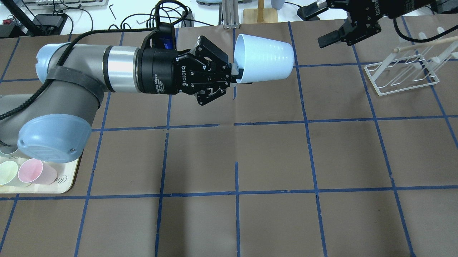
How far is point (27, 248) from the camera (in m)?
0.75
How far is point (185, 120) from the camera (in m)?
0.90
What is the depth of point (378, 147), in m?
0.83
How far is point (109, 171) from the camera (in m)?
0.83
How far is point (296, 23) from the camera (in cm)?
106.0
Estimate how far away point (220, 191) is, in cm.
79.2
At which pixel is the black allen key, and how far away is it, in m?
(111, 10), 1.279 m
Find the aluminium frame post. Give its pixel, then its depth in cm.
(231, 13), 99.4 cm
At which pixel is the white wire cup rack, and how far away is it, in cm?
(396, 74), 90.0 cm
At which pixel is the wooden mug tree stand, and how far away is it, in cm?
(261, 14), 114.6 cm
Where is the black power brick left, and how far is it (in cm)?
(45, 24), 122.5 cm
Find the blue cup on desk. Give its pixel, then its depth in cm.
(277, 4), 117.9 cm
